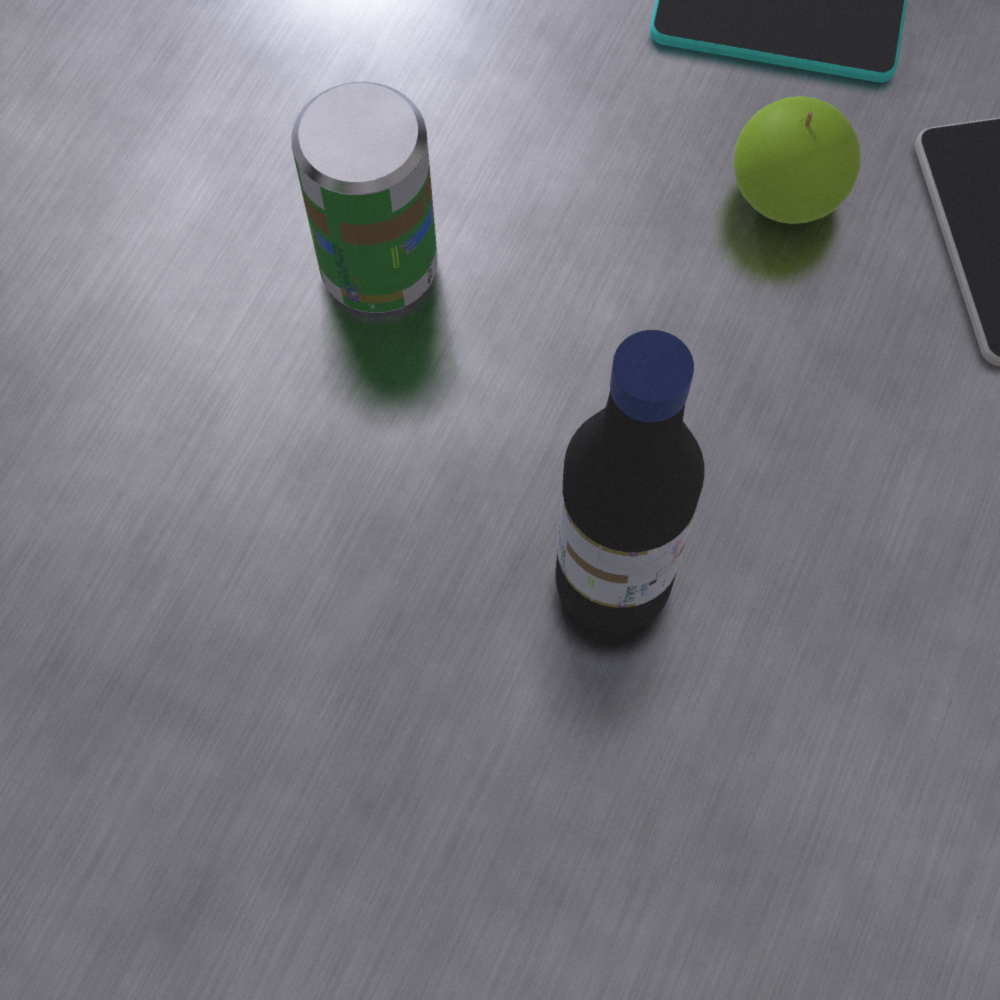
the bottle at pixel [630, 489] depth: 60.5 cm
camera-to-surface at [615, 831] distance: 71.3 cm
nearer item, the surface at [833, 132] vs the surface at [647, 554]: the surface at [647, 554]
